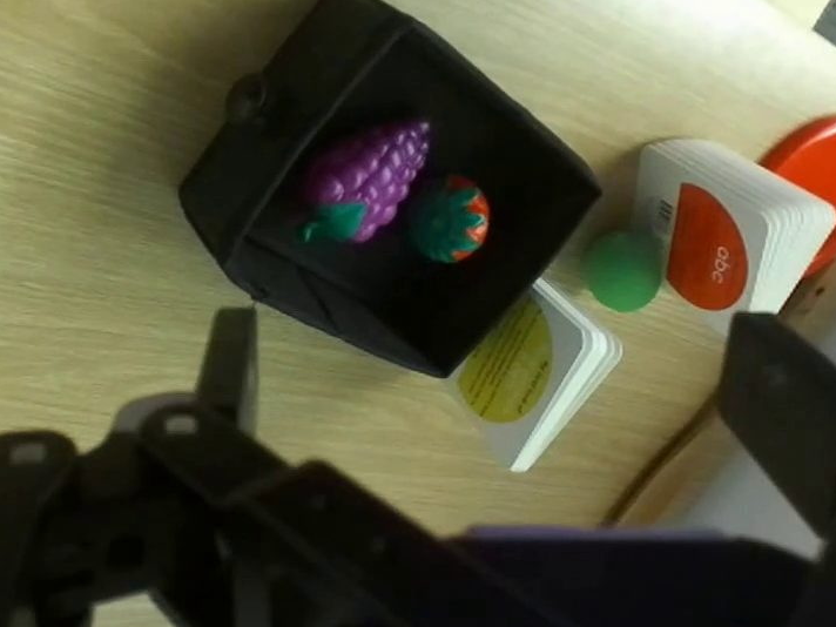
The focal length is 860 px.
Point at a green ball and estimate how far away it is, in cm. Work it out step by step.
Pixel: (621, 271)
Edges: (621, 229), (621, 311)
Apparent size = 311 − 229 = 82 px
Actual size ≈ 5.3 cm
Depth = focal length × actual size / apparent size = 860 × 5.3 / 82 = 55.6 cm
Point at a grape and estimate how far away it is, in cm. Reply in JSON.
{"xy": [372, 170], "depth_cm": 41.0}
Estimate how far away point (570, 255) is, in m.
0.562
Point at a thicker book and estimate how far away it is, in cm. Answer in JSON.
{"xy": [713, 233], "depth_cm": 50.4}
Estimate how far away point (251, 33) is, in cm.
39.8
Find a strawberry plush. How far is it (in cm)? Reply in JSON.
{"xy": [466, 218], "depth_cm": 44.7}
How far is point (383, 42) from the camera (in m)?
0.351
